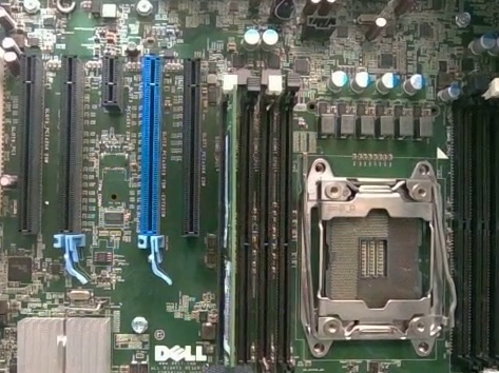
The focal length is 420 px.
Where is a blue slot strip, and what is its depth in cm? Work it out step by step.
Location: (151, 240)
Edge pixels: (145, 56), (155, 274)
Span in the image = sqrt((155 - 145)**2 + (274 - 56)**2) = 218 px
Real span ~ 11.0 cm
Depth = focal length * real span / span in the image = 420 * 11.0 / 218 = 21.2 cm
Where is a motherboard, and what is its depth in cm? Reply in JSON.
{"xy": [174, 123], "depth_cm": 22.0}
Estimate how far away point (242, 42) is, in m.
0.221
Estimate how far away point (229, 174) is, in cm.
19.6
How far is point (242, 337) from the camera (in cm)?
21.4
